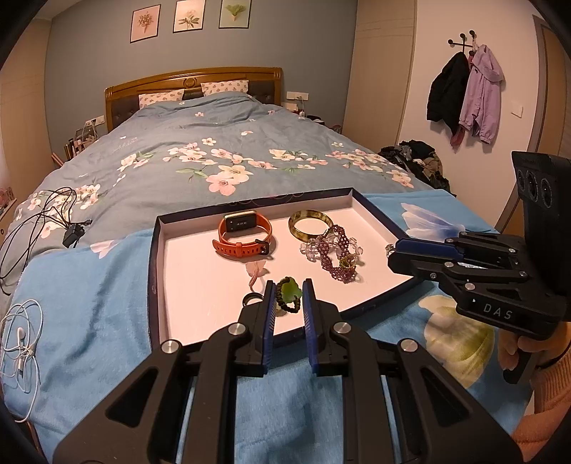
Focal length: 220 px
[INFO] the surface at 390,141 distance from viewpoint: 1.83 m
[INFO] the surface at 353,115 distance from viewpoint: 2.23 m
[INFO] the surface at 124,244 distance from viewpoint: 0.23 m
[INFO] the surface at 292,209 distance from viewpoint: 0.32 m
[INFO] the surface at 394,121 distance from viewpoint: 1.72 m
